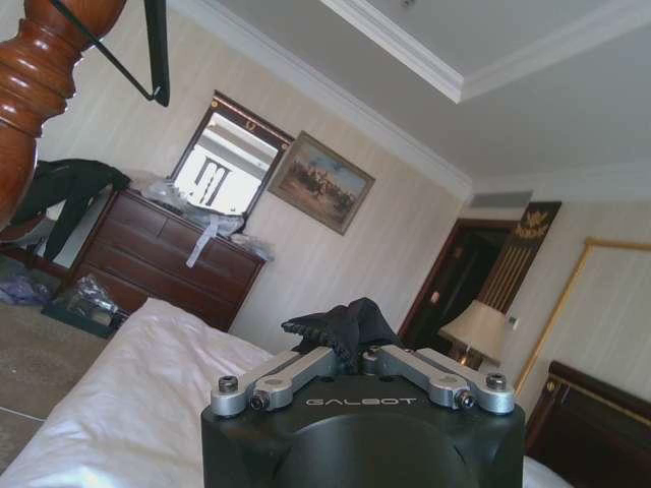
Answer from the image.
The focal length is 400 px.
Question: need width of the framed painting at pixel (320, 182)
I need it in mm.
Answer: 820 millimetres, roughly.

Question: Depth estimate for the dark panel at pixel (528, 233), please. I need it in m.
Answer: About 3.048 metres.

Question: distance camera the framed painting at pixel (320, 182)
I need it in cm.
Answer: Somewhere near 362.4 centimetres.

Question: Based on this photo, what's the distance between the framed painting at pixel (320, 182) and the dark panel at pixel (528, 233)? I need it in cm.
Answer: Estimated: 175.9 centimetres.

